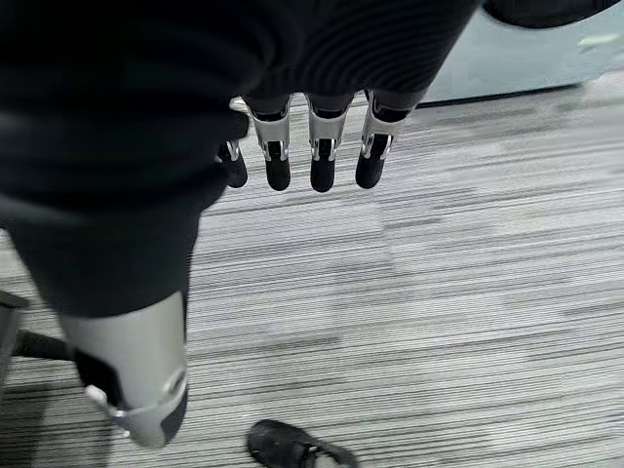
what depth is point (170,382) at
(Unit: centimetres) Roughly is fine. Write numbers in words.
Eight centimetres.
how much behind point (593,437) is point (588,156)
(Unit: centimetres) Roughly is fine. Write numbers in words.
Twenty-four centimetres.
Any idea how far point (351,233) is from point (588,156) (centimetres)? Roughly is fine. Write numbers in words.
Fifty-eight centimetres.
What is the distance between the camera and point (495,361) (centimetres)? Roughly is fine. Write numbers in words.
Fifty-two centimetres.
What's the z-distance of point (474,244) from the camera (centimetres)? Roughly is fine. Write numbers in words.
Sixty-two centimetres.
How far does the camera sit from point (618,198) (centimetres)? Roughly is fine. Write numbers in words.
Sixty-five centimetres.
